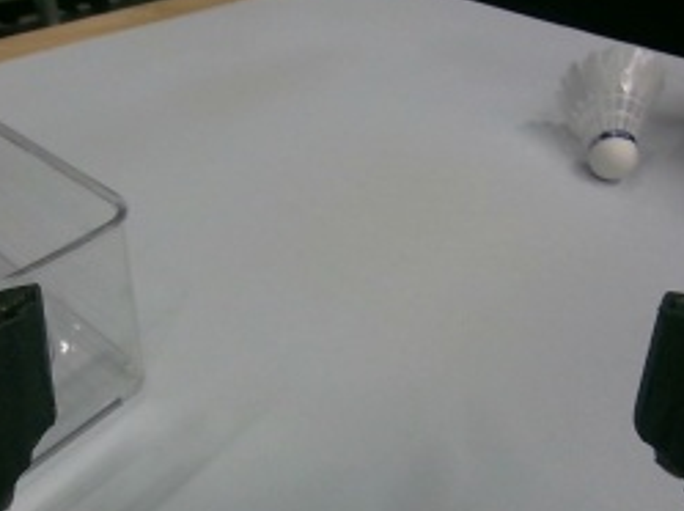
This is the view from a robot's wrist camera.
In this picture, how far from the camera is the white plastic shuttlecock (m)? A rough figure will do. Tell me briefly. Depth: 0.36 m.
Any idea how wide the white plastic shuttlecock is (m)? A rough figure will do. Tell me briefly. roughly 0.05 m
